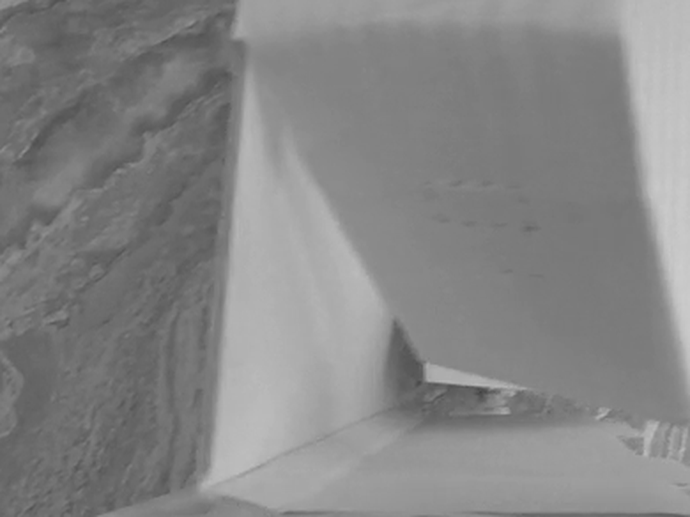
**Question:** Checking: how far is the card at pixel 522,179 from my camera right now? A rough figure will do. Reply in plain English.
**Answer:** The camera is separated from the card at pixel 522,179 by 6cm.

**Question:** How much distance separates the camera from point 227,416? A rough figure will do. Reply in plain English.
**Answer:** Point 227,416 lies at roughly 7cm from the camera.

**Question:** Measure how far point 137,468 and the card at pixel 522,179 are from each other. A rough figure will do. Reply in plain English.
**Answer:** The distance of point 137,468 from the card at pixel 522,179 is about 13cm.

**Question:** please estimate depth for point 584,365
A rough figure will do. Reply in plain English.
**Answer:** The distance from the camera to point 584,365 is 8cm.

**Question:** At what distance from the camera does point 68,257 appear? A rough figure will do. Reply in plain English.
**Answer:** The depth at point 68,257 is 17cm.

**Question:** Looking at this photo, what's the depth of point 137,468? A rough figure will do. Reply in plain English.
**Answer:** The camera's distance to point 137,468 comes out to 16cm.

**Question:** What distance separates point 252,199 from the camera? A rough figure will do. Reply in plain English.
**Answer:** Relative to the camera, point 252,199 sits at a depth of 7cm.

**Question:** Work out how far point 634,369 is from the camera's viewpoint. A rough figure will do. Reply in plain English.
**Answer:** Looking through the camera, point 634,369 is about 7cm away.

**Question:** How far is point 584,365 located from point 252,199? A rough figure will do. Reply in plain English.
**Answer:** In the real scene, point 584,365 and point 252,199 are separated by 4cm, point to point.

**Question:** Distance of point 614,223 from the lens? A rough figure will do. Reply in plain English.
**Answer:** Measured from the camera, point 614,223 is 6cm away.

